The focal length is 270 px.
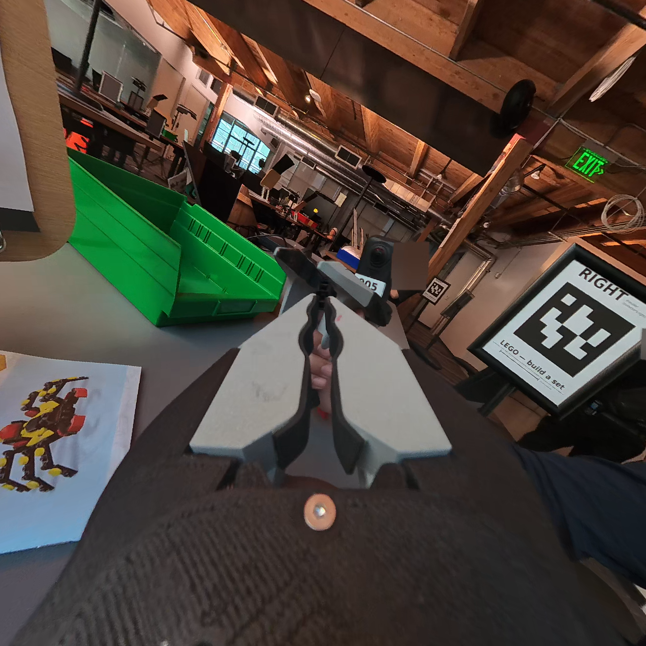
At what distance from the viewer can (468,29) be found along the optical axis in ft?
8.796

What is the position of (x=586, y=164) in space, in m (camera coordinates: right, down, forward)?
(2.884, -1.730, 2.961)

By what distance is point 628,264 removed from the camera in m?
4.103

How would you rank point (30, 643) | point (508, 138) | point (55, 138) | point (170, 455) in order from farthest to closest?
point (508, 138), point (55, 138), point (170, 455), point (30, 643)

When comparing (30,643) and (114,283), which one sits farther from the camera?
(114,283)

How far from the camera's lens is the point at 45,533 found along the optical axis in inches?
5.04

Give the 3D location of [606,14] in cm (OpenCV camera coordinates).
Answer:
(227.1, -247.4, 217.2)

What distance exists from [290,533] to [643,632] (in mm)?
696

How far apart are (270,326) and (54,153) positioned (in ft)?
0.886

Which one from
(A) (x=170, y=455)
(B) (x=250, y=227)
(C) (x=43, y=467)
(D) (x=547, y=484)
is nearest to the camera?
(A) (x=170, y=455)

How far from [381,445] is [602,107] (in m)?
4.565

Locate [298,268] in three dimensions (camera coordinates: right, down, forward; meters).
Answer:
(-0.018, -0.040, 0.200)

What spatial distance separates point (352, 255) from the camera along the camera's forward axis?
2.769 meters

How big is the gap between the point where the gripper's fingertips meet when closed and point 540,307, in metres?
0.673

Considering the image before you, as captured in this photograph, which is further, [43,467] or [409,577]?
[43,467]

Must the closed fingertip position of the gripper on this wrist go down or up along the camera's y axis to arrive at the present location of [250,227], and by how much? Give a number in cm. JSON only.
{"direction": "up", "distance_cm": 32.9}

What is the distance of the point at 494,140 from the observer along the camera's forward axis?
10.726 ft

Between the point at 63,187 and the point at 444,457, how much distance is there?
0.335 m

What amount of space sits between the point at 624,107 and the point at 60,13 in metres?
7.901

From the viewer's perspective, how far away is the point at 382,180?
13.696 ft

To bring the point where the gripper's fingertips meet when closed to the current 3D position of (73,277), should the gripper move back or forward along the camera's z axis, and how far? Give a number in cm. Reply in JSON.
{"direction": "forward", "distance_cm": 15.3}

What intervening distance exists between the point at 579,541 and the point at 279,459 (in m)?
0.412

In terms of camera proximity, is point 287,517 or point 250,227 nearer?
point 287,517

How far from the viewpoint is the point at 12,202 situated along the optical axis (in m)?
0.195

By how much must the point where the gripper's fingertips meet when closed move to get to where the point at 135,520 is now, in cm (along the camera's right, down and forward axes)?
(-3.6, 5.3, -10.0)

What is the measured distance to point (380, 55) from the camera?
329.5 cm

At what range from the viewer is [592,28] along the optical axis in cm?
230.0
